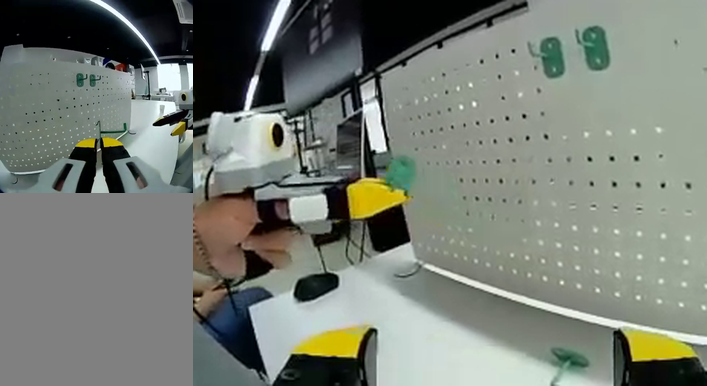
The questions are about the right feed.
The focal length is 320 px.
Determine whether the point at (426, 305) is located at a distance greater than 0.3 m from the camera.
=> Yes.
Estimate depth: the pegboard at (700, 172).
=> Approximately 0.22 m.
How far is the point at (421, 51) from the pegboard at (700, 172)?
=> Approximately 4.84 m.
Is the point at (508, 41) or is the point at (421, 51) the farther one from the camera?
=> The point at (421, 51).
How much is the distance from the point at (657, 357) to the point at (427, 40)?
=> Approximately 4.88 m.
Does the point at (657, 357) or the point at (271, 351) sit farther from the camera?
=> The point at (271, 351).
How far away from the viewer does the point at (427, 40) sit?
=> Approximately 4.37 m.
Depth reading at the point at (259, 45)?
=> Approximately 3.23 m.
